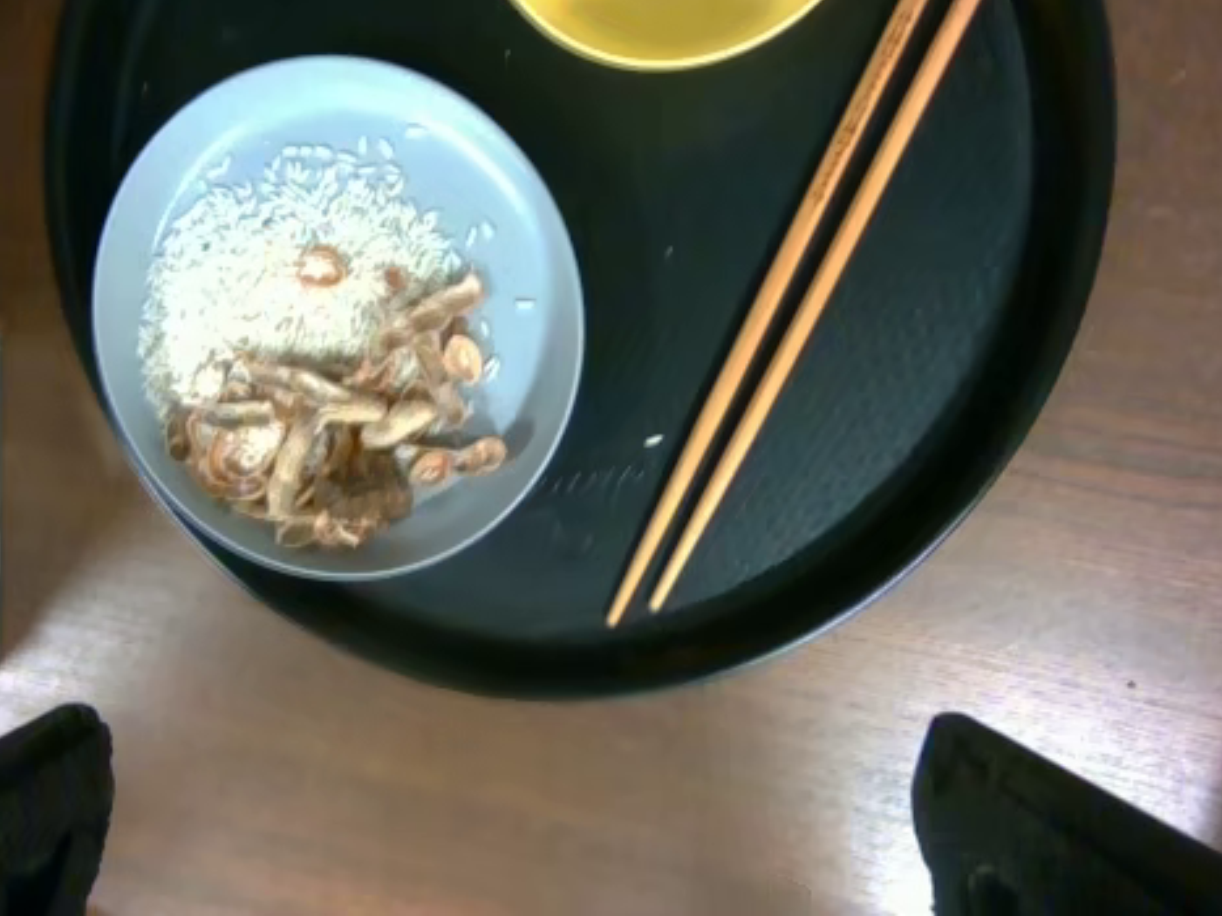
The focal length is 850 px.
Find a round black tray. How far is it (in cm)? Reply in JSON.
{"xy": [676, 155], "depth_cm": 29.6}
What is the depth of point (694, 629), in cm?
31.7
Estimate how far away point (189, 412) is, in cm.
33.3
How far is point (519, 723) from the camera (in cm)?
34.5
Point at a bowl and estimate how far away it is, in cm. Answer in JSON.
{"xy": [315, 103], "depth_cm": 30.4}
